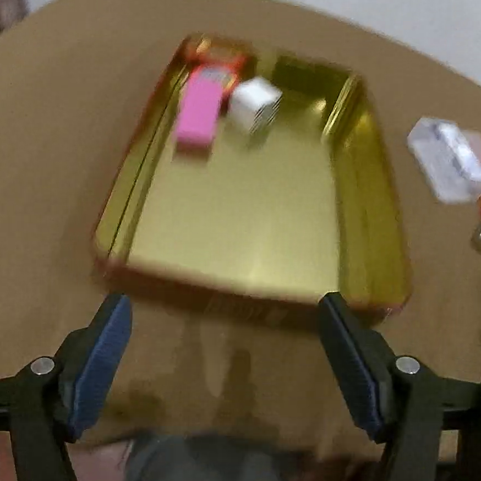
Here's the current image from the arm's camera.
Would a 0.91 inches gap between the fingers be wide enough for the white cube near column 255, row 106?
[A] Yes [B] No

B

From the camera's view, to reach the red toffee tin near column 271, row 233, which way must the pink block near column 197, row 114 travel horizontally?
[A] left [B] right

B

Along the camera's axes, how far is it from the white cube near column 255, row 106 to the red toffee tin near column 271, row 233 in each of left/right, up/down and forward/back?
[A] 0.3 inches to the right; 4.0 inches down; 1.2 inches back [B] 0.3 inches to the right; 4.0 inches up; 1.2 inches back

A

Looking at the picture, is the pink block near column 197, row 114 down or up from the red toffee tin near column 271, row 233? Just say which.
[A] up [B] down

A

